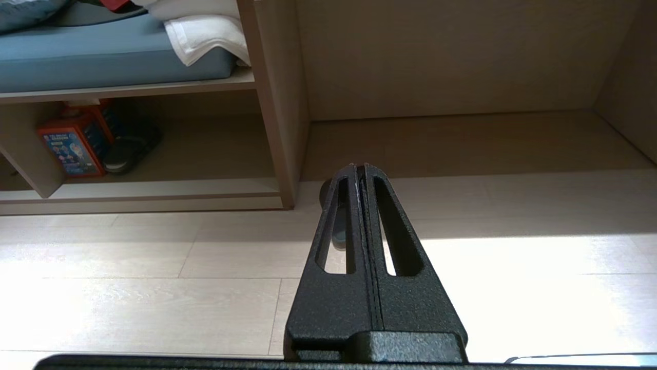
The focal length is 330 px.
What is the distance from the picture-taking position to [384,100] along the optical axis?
4.505ft

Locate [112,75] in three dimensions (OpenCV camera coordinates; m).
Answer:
(-0.547, -0.280, 0.823)

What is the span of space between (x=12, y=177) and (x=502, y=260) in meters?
1.657

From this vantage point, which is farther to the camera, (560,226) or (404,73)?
(404,73)

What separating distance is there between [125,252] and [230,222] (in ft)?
1.042

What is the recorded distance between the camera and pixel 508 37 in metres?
1.201

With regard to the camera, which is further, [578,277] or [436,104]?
[436,104]

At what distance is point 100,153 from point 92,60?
1.422 feet

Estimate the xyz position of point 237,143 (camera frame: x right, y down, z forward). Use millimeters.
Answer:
(-351, -166, 1255)

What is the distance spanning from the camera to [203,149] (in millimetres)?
1238

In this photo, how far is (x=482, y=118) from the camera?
4.518 ft

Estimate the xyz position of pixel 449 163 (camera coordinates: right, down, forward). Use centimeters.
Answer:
(42.1, -8.5, 118.3)

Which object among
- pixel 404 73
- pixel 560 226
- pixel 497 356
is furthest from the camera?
pixel 404 73

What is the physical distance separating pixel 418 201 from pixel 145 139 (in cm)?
100.1

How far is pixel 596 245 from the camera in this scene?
884 mm

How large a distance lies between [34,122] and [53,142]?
7.5cm

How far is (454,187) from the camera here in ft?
3.588

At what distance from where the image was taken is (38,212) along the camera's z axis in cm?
112.8

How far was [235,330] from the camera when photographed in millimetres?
786

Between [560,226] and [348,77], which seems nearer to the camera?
[560,226]

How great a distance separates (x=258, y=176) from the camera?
1095 millimetres

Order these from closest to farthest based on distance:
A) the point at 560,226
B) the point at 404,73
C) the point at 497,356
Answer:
the point at 497,356 < the point at 560,226 < the point at 404,73

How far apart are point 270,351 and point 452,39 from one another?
1178 mm
